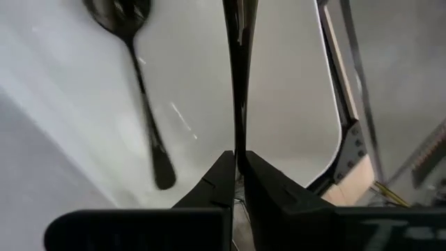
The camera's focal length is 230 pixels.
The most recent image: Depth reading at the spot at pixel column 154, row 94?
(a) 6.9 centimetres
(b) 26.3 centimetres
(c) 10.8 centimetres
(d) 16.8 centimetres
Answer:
d
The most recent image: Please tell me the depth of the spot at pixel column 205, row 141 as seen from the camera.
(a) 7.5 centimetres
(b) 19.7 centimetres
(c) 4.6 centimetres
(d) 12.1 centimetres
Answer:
b
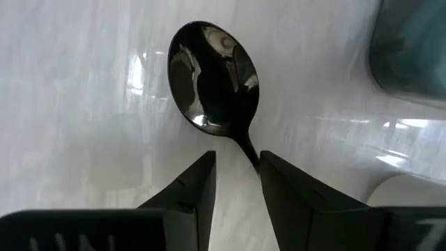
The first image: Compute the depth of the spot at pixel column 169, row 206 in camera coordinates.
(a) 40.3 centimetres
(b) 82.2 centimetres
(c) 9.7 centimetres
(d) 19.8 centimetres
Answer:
d
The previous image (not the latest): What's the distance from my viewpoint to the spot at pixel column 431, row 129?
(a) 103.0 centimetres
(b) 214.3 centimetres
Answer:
b
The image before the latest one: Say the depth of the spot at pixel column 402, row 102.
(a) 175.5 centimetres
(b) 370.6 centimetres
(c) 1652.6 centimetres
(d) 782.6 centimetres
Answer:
a
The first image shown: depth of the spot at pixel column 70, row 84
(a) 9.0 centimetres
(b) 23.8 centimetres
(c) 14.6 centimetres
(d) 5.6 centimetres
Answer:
c
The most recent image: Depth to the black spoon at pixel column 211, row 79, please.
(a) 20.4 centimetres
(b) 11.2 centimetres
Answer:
b
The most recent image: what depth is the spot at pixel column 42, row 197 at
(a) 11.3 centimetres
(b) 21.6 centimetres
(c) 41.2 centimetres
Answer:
a
